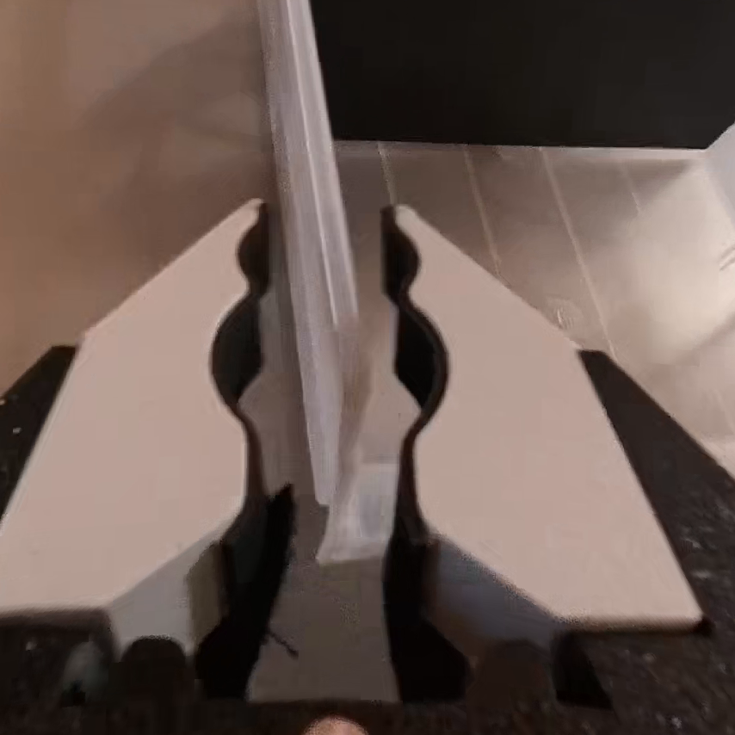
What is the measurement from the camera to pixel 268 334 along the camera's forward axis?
218 mm

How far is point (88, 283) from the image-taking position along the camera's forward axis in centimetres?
21.1

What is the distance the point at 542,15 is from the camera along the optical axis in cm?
20.6

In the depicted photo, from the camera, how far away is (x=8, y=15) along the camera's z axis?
245 millimetres

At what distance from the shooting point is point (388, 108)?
23.7 centimetres

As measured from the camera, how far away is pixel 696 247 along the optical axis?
0.901ft

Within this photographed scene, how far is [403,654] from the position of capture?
19.1cm

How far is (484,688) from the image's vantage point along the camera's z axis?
2.43 inches
